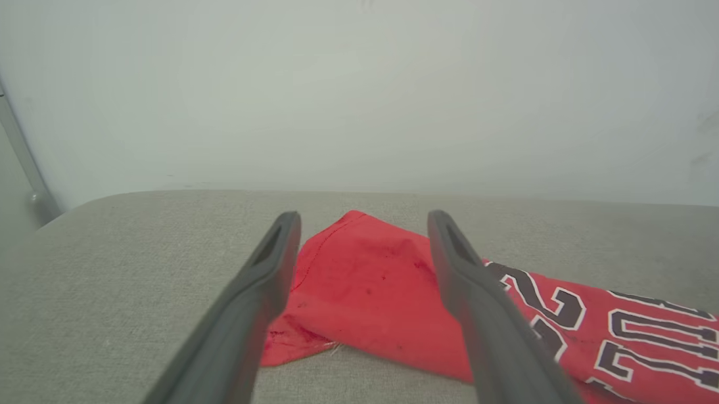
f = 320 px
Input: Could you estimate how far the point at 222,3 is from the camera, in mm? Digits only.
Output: 505
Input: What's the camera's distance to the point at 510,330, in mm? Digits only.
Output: 63
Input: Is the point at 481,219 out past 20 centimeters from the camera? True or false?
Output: true
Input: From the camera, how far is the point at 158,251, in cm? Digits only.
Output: 32.5
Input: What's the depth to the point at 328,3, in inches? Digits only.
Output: 19.9
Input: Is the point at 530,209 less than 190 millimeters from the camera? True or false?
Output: false
